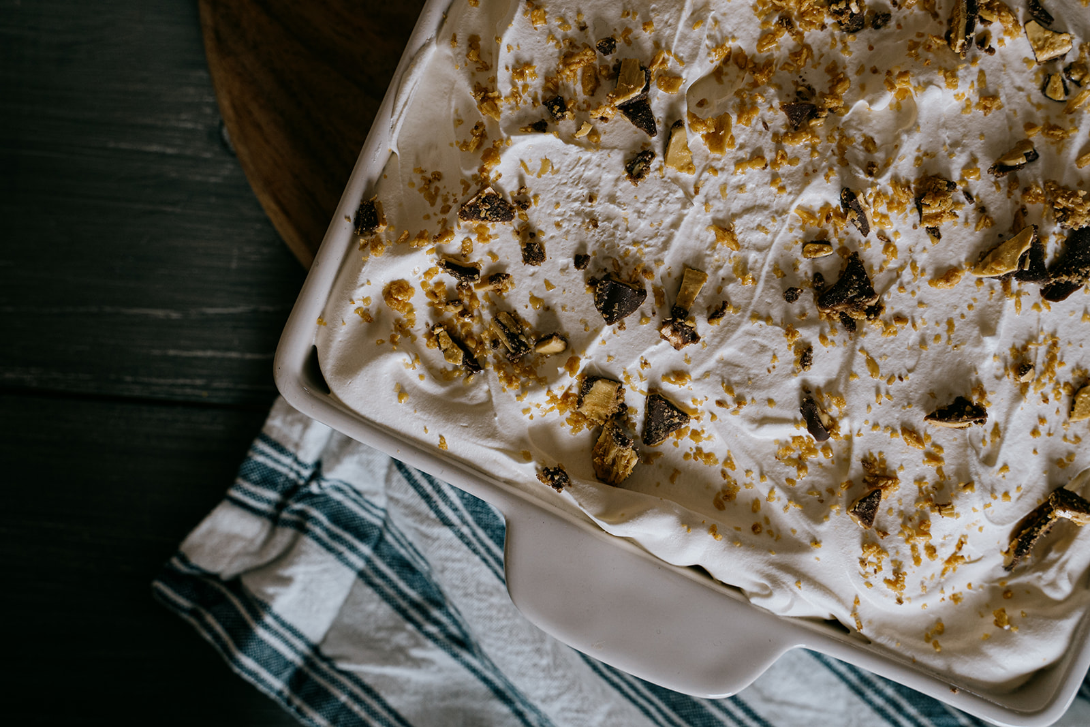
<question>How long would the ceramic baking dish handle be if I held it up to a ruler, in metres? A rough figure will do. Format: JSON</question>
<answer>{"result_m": 0.08}</answer>
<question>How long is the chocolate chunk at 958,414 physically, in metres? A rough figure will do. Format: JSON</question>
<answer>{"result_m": 0.02}</answer>
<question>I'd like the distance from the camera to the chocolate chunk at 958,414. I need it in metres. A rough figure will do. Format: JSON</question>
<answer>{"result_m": 0.25}</answer>
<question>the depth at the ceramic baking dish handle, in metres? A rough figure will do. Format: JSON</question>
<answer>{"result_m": 0.26}</answer>
